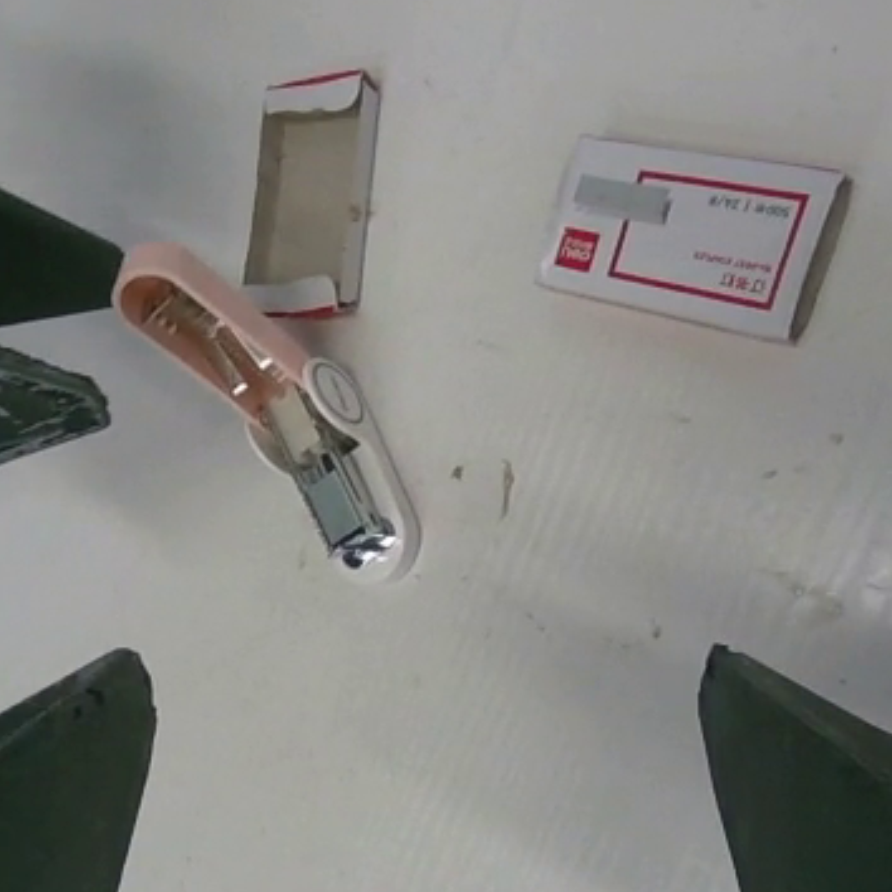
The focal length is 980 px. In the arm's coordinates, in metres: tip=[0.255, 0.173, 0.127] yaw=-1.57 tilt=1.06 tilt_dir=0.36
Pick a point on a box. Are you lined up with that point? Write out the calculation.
Box: at (704, 240)
Going straight down, the gripper lands at: (667, 651)
Gap right in the image ≈ 0.015 m
Gap up in the image ≈ 0.097 m
Image right, in the arm's axes = (cos(yaw), sin(yaw)) = (cos(-1.57), sin(-1.57)) = (0.001, -1.000)
Image up, in the arm's axes = (-sin(yaw), cos(yaw)) = (1.000, 0.001)
Move = gap right · image right + gap up · image up = 0.015 · (0.001, -1.000) + 0.097 · (1.000, 0.001) = (0.097, -0.015) m
Target = tip + move = (0.255, 0.173) + (0.097, -0.015) = (0.352, 0.158) m
Distance to move = √(0.097² + (-0.015)²) = 0.098 m
Lined up (within 0.02 m)? 0.098 ≥ 0.02, so no
